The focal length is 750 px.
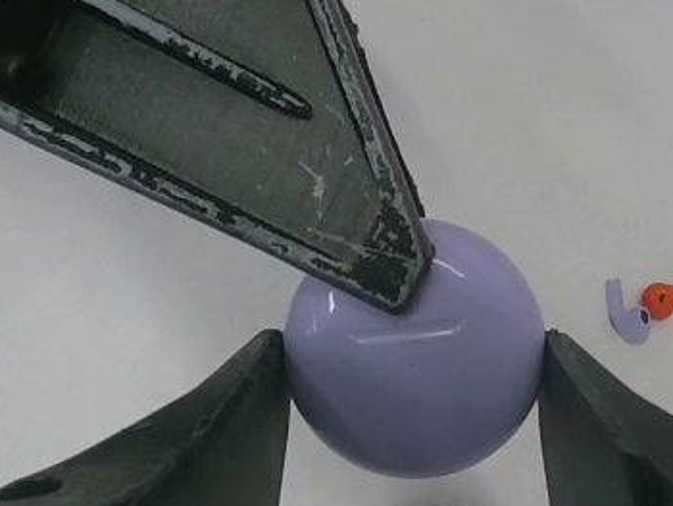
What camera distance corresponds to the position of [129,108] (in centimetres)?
12.8

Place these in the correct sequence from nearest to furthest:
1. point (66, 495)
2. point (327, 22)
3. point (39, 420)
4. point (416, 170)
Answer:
point (66, 495) → point (327, 22) → point (39, 420) → point (416, 170)

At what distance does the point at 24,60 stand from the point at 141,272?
0.236 m

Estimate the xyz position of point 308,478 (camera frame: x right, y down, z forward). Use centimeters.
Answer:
(-1.1, 9.0, 30.2)

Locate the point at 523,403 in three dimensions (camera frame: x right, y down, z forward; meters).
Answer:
(0.034, 0.028, 0.134)

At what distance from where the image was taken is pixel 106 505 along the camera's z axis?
0.227 feet

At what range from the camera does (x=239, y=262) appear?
354mm

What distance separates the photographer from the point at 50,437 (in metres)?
0.321

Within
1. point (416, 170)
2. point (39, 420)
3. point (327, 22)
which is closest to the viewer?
point (327, 22)

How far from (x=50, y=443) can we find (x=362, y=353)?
0.756ft

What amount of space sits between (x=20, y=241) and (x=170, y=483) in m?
0.320

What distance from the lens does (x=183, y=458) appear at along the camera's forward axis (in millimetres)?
87

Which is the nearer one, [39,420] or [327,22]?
[327,22]

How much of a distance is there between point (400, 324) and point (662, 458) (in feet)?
0.187

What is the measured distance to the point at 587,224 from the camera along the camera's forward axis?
1.140 feet

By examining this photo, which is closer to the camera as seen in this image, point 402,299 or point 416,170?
point 402,299

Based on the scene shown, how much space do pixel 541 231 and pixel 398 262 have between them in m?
0.238

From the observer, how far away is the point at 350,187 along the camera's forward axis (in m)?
0.126

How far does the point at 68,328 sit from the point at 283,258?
0.246 metres

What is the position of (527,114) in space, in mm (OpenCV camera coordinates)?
(100, -72, 382)

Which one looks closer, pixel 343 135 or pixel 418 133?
pixel 343 135

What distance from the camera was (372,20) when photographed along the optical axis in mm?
424

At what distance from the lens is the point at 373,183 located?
0.411 feet
